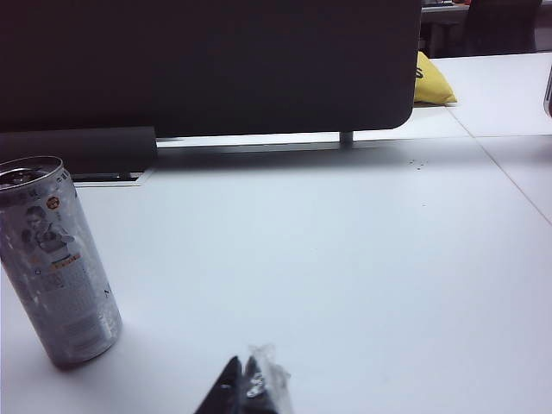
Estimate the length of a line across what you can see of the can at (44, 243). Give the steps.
Physical size ≈ 15.2 cm
Endpoints: (15, 160), (87, 362)
Size in the image = √((87 − 15)² + (362 − 160)²) = 214 px
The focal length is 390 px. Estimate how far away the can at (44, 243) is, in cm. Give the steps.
Depth = focal length × physical size / size in the image = 390 × 15.2 / 214 = 27.7 cm
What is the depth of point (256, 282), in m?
0.360
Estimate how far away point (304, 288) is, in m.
0.348
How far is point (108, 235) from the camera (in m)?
0.453
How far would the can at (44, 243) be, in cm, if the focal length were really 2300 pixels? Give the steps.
Depth = focal length × physical size / size in the image = 2300 × 15.2 / 214 = 163.4 cm
